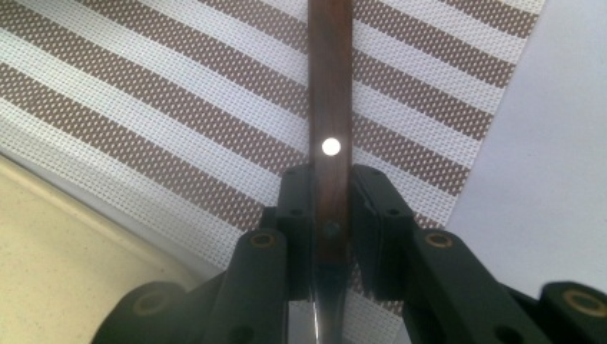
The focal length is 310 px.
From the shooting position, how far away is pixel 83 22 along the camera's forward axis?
11.7 cm

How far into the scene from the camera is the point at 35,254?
0.336ft

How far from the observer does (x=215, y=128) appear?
0.367 feet

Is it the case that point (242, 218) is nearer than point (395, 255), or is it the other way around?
point (395, 255)

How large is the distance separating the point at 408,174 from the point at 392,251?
4.6cm

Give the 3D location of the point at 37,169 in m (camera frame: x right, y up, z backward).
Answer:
(-0.094, 0.001, -0.110)

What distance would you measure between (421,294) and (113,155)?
10.8cm

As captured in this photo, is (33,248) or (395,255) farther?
(33,248)

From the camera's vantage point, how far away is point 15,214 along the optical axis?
10.4cm

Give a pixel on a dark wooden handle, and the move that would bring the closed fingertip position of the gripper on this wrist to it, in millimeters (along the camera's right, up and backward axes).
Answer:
(329, 108), offset (-1, 25, 23)

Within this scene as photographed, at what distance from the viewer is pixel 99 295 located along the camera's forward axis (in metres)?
0.101

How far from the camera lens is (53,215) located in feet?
0.340

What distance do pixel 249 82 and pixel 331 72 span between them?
37 mm

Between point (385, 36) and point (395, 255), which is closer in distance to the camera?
point (395, 255)

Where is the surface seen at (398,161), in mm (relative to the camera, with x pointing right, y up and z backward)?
(34, 4, -110)

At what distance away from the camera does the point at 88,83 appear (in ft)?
0.373

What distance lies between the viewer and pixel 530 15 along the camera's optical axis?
118 millimetres

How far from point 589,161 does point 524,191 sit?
0.026 metres
